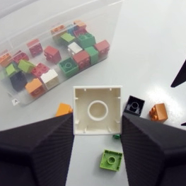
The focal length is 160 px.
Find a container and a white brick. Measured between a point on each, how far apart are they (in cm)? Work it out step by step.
Container: pixel (20, 11), depth ~ 30.4 cm
White brick: pixel (97, 108), depth ~ 10.7 cm
Gap in the image plane ~ 23.4 cm
Depth gap = 30.4 - 10.7 = 19.7 cm
Total distance = sqrt(gap in the image plane**2 + depth gap**2) = sqrt(23.4**2 + 19.7**2) = 30.6 cm
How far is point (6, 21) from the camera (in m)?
0.296
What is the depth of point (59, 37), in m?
0.227
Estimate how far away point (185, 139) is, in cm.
4.7
